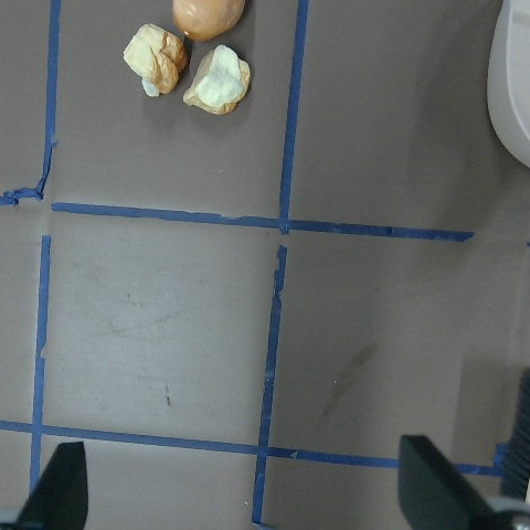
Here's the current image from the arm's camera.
Operator: In this picture, the lumps at x=158, y=57 is left of the gripper or right? (Use 'N/A' if it's out of view.)
Robot: left
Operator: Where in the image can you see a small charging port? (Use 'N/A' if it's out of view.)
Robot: N/A
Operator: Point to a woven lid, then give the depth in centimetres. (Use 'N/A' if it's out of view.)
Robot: N/A
